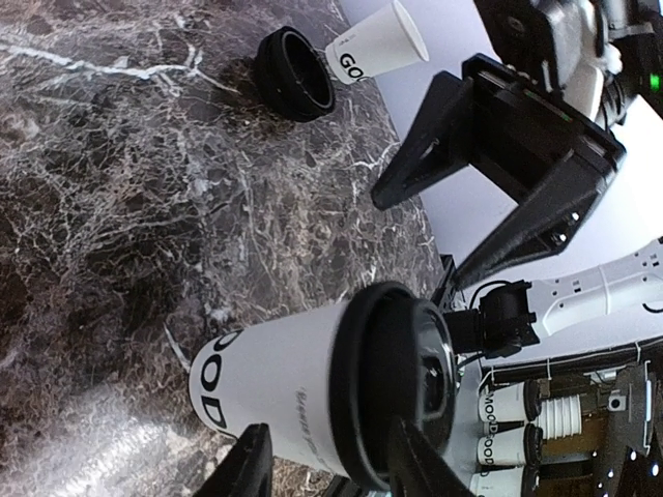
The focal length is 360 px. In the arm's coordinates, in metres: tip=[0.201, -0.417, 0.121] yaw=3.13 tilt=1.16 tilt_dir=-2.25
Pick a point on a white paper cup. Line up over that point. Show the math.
White paper cup: pixel (385, 41)
Spot straight below the gripper: (149, 408)
Error right in the picture ≈ 0.153 m
Error up in the picture ≈ 0.371 m
Picture right, in the arm's axes = (cos(yaw), sin(yaw)) = (cos(3.13), sin(3.13)) = (-1.000, 0.012)
Picture up, in the arm's axes = (-sin(yaw), cos(yaw)) = (-0.012, -1.000)
Move = error right · picture right + error up · picture up = 0.153 · (-1.000, 0.012) + 0.371 · (-0.012, -1.000) = (-0.157, -0.369) m
New position = tip + move = (0.201, -0.417) + (-0.157, -0.369) = (0.044, -0.786) m
Length of the move = √((-0.157)² + (-0.369)²) = 0.401 m
Lined up before moving (within 0.02 m)? 0.401 ≥ 0.02, so no
